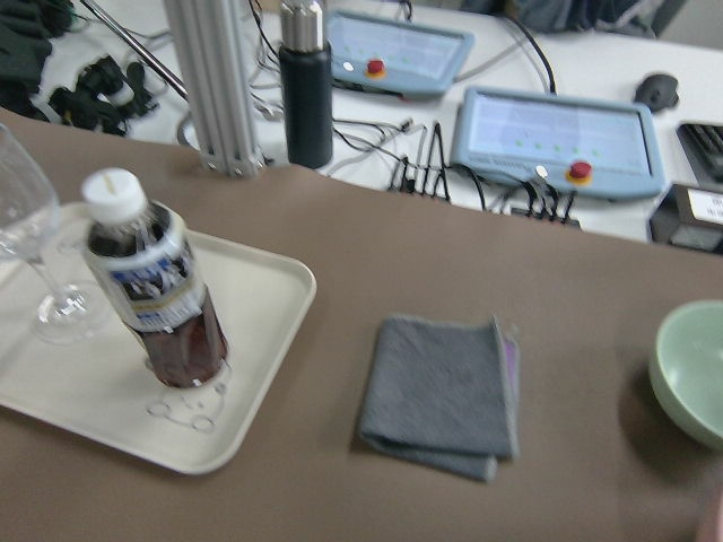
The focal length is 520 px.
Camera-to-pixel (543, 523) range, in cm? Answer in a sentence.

The depth is 40.7 centimetres.

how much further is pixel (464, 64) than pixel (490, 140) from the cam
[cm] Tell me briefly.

Looks like 17.6 centimetres.

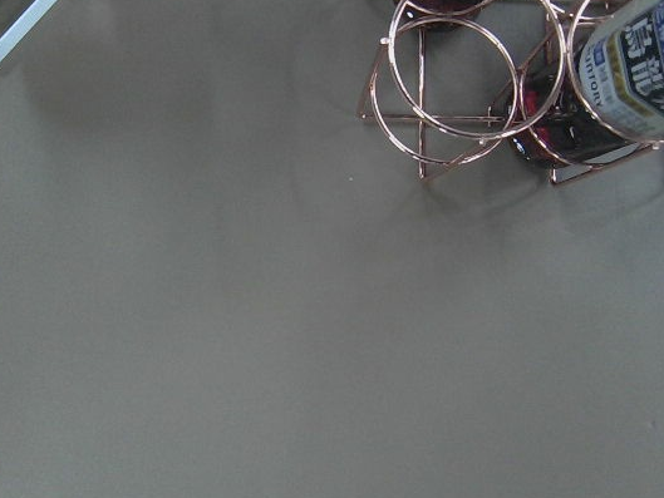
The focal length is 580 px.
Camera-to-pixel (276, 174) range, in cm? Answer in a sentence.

The depth is 38.2 centimetres.

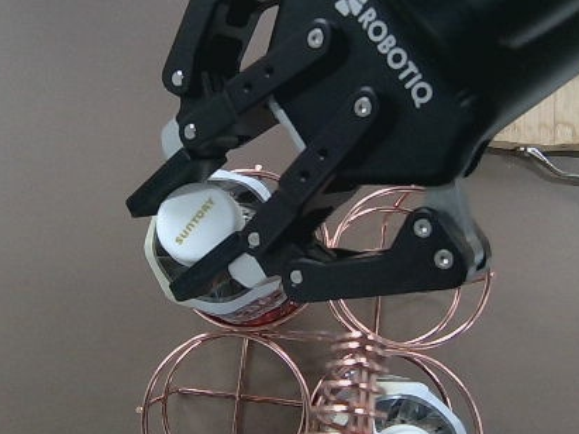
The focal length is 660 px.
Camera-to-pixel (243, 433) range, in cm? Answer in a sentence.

The depth is 44.2 centimetres.

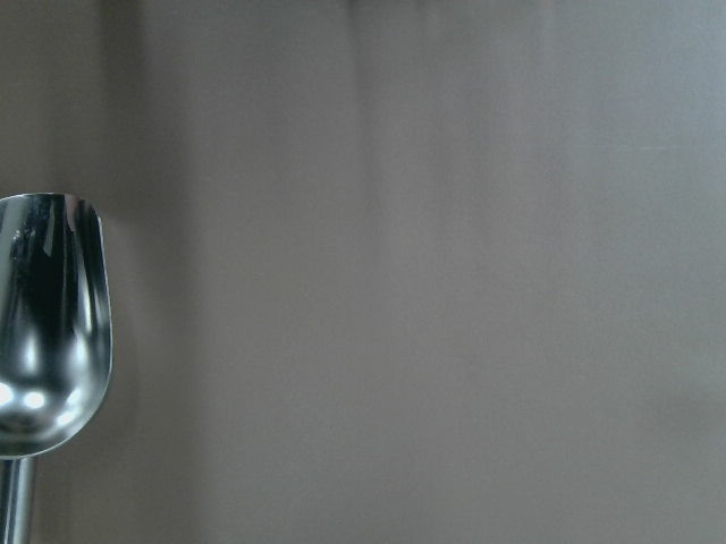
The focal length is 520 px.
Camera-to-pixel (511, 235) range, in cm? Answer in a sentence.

The depth is 34.4 centimetres.

